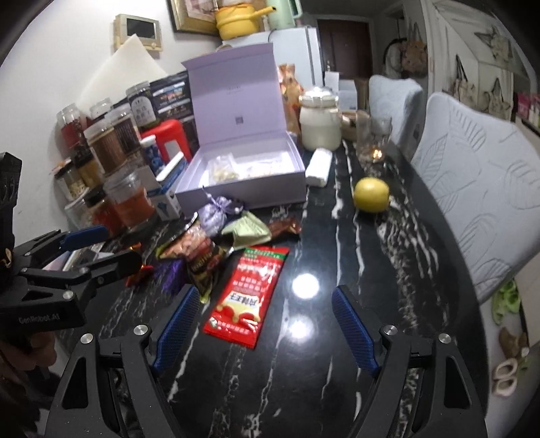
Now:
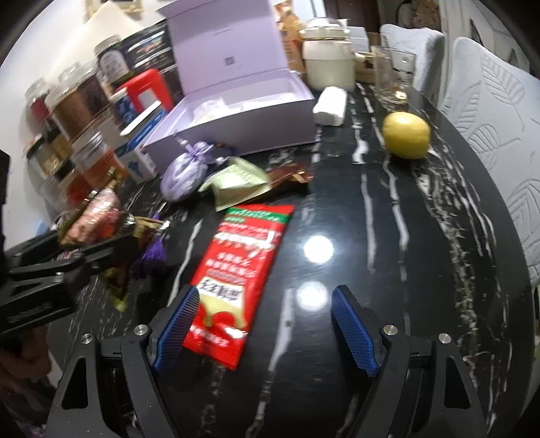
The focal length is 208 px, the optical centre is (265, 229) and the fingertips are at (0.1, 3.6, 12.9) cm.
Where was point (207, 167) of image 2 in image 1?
[226, 216]
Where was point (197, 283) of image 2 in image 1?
[226, 295]
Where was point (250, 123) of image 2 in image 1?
[259, 186]
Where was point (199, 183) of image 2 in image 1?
[222, 228]
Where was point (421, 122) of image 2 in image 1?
[382, 185]
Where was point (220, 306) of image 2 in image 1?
[244, 309]
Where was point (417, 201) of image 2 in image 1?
[375, 243]
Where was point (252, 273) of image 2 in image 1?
[263, 289]
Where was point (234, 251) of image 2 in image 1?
[251, 276]
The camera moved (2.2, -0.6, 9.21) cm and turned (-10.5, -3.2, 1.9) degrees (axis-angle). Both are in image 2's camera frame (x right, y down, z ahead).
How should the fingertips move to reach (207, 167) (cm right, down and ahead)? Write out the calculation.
Match in image 1: (226, 216)
Lens distortion: too large to triangulate
Depth by eye ~ 21.7 cm
Right of the camera ~ -6.4 cm
Down from the camera ~ -6.9 cm
From the fingertips = (right, down, depth) - fingertips = (-6.4, -6.9, 21.7) - (0.1, 3.6, 12.9) = (-6.5, -10.5, 8.8) cm
If I closed now, would that point be between the fingertips? no
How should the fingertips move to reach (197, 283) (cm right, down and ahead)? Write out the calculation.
Match in image 1: (226, 295)
Lens distortion: small
With the camera's turn undone = (226, 295) rotated by (10.5, 3.2, -1.9) degrees = (241, 256)
Disparity in x = 241 - 197 = 44 px
Pixels from centre = 241 - 265 = -24 px
Depth = (focal length * move right - pixels from centre * move ahead) / disparity = (208 * 2.2 - (-24) * 9.21) / 44 = (457.6 - (-221.04)) / 44 = 678.64 / 44 = 15.4 cm
Right of the camera ~ -5.4 cm
Down from the camera ~ 4.2 cm
From the fingertips = (right, down, depth) - fingertips = (-5.4, 4.2, 15.4) - (0.1, 3.6, 12.9) = (-5.5, 0.6, 2.5) cm
If I closed now, would that point be between the fingertips? no
